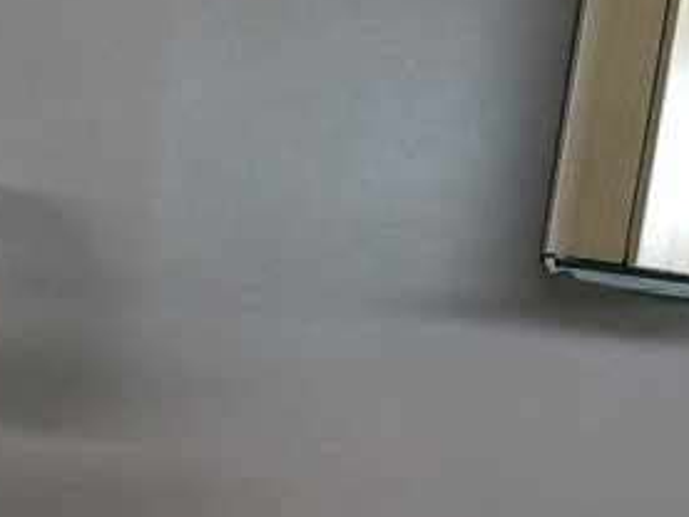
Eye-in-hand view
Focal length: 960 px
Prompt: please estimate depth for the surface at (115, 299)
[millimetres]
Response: 602 mm

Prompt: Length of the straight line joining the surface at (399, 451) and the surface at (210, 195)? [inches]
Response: 8.1 in

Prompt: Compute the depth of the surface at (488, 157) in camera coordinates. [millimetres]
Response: 617 mm

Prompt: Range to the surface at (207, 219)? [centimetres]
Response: 60.4 cm

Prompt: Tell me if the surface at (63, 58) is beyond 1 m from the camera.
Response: no

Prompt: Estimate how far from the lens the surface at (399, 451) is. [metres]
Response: 0.626 m

